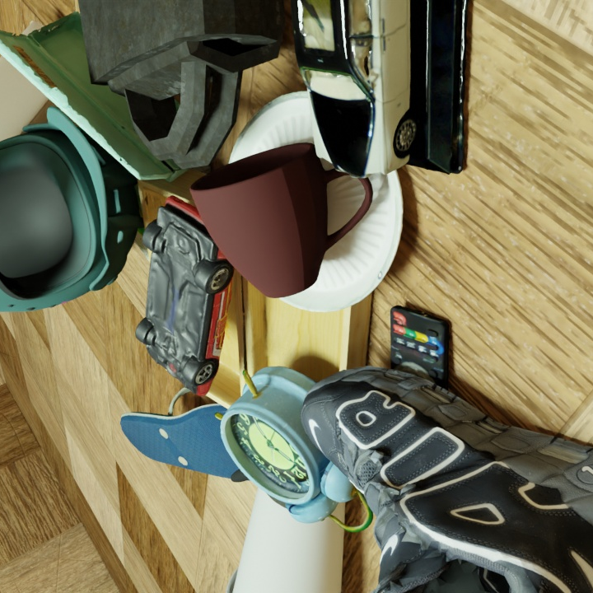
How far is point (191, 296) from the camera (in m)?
0.642
